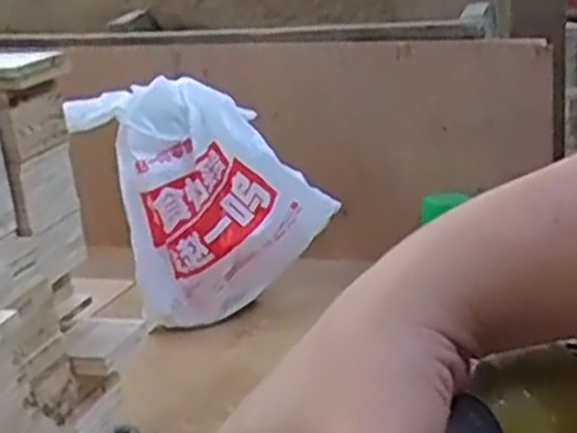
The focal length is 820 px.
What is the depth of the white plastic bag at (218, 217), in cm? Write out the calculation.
Opposite edges: (160, 75), (253, 300)
Real size ≈ 27.7 cm
Size in pixels = √((253 - 160)² + (300 - 75)²) = 243 px
Depth = focal length × real size / size in pixels = 820 × 27.7 / 243 = 93.5 cm
